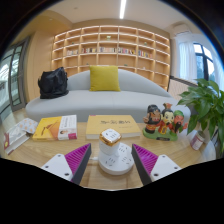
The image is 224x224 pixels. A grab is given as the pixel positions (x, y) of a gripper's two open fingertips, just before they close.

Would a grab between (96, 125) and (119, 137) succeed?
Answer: No

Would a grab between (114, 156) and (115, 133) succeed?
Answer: Yes

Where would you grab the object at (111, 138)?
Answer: [[98, 135], [124, 152]]

